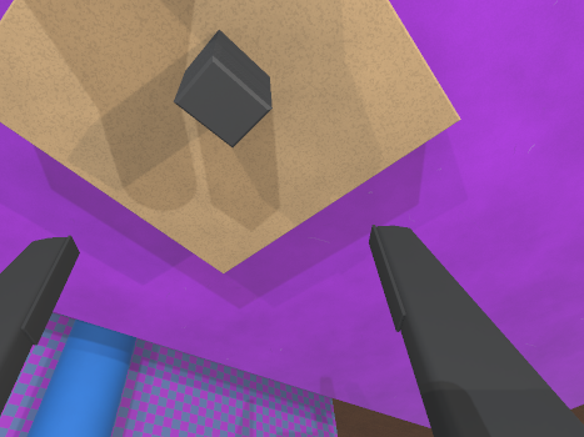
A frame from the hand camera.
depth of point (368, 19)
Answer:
About 0.143 meters
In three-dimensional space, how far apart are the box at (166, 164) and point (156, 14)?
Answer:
About 0.063 meters
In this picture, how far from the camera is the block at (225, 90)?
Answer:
About 0.124 meters
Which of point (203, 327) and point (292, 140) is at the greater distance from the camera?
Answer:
Point (203, 327)
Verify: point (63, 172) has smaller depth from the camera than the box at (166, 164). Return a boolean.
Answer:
False
